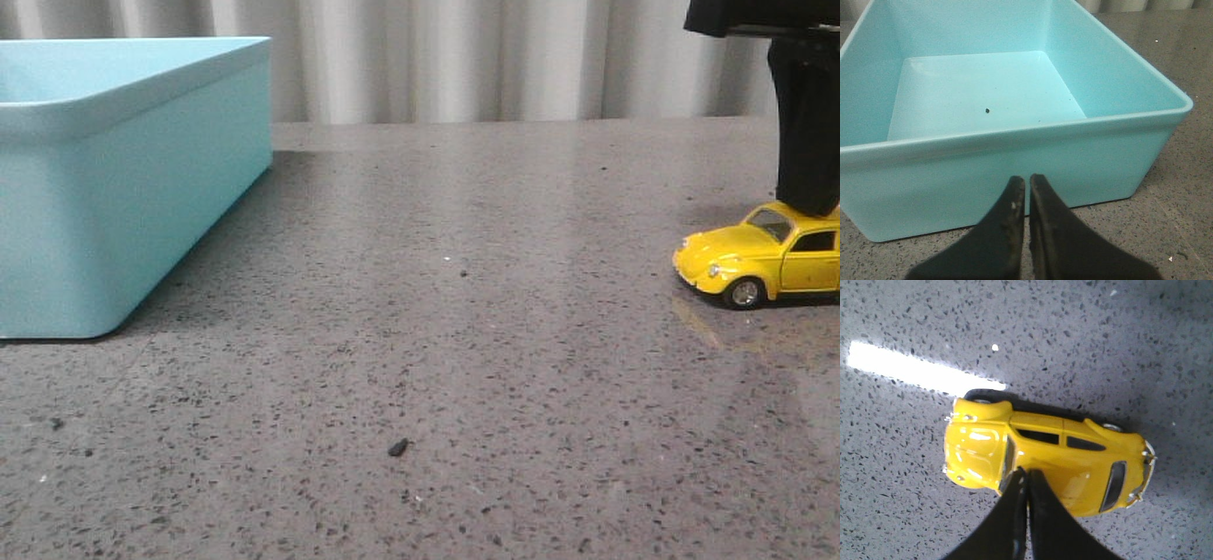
The depth of pixel (1176, 493) is 0.16 m.
Of pixel (1104, 527) and the beetle located at (1044, 456), the camera is farther from pixel (1104, 527).
Looking through the camera, pixel (1044, 297) is about 0.14 m away.
Pixel (909, 487) is at a depth of 0.17 m.
